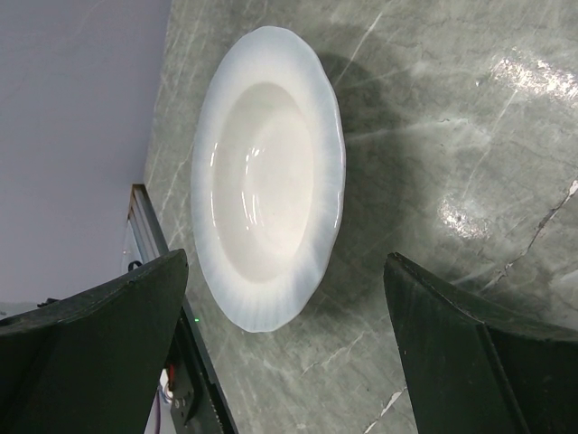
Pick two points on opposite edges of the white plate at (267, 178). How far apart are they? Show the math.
Real size: about 16.8 cm
Opposite edges: (268, 27), (268, 330)
Size in the image = 330 - 27 = 303 px
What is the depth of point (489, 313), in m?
0.082
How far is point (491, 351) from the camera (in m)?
0.065
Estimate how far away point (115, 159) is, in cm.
57.9
